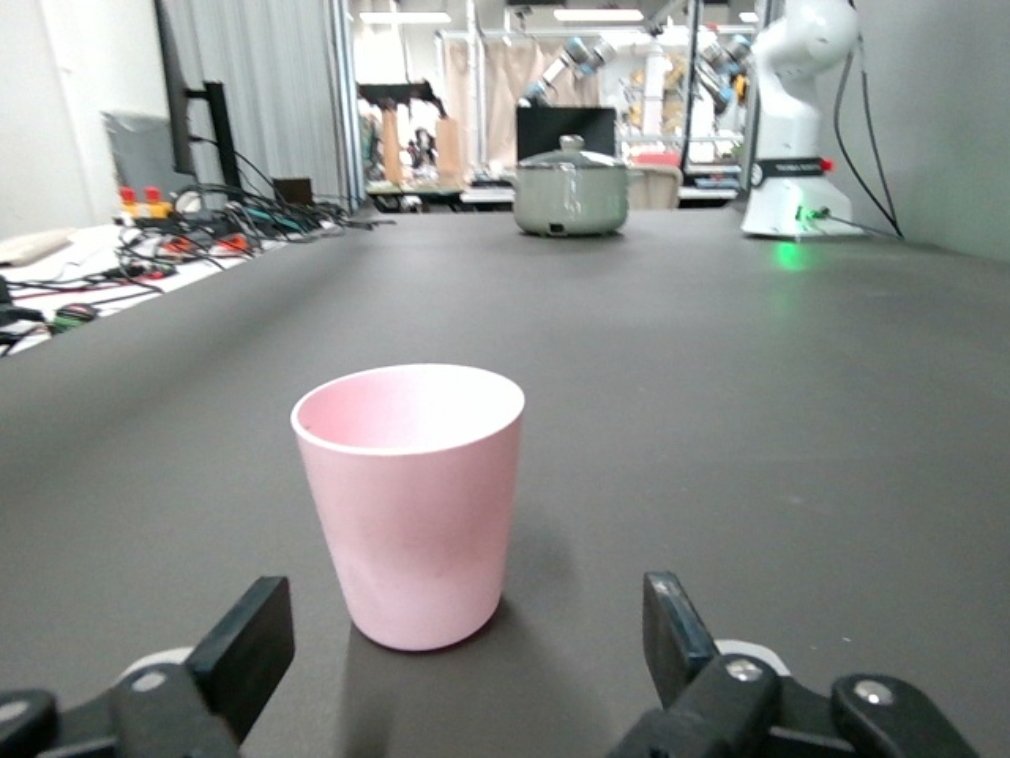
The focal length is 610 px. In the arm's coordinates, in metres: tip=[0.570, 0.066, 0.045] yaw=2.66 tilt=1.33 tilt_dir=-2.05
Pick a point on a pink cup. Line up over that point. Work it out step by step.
Pink cup: at (436, 521)
Going straight down, the gripper lands at: (479, 730)
Offset right in the picture ≈ -0.011 m
Offset up in the picture ≈ 0.023 m
Picture right, in the arm's axes = (cos(yaw), sin(yaw)) = (cos(2.66), sin(2.66)) = (-0.886, 0.463)
Picture up, in the arm's axes = (-sin(yaw), cos(yaw)) = (-0.463, -0.886)
Move = offset right × picture right + offset up × picture up = -0.011 × (-0.886, 0.463) + 0.023 × (-0.463, -0.886) = (-0.001, -0.025) m
Target = tip + move = (0.570, 0.066) + (-0.001, -0.025) = (0.569, 0.041) m
Length of the move = √((-0.001)² + (-0.025)²) = 0.025 m
Lined up before moving (within 0.02 m)? 0.025 ≥ 0.02, so no
